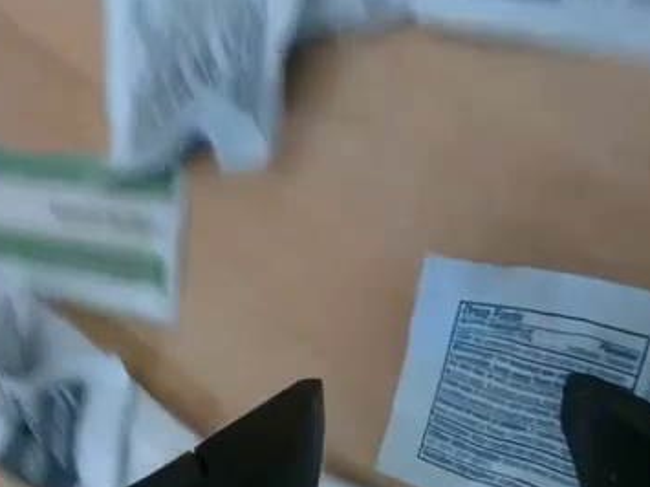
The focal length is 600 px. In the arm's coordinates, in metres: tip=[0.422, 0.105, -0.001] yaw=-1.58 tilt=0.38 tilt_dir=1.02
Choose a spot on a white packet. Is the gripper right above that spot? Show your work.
White packet: pixel (542, 401)
Going straight down, the gripper lands at: (449, 391)
Error right in the picture ≈ 0.017 m
Error up in the picture ≈ 0.000 m
Picture right, in the arm's axes = (cos(yaw), sin(yaw)) = (cos(-1.58), sin(-1.58)) = (-0.009, -1.000)
Picture up, in the arm's axes = (-sin(yaw), cos(yaw)) = (1.000, -0.009)
Move = error right * picture right + error up * picture up = 0.017 * (-0.009, -1.000) + 0.000 * (1.000, -0.009) = (0.000, -0.017) m
Target = tip + move = (0.422, 0.105) + (0.000, -0.017) = (0.422, 0.088) m
Length of the move = sqrt(0.000^2 + (-0.017)^2) = 0.017 m
Lined up (within 0.02 m)? 0.017 < 0.02, so yes
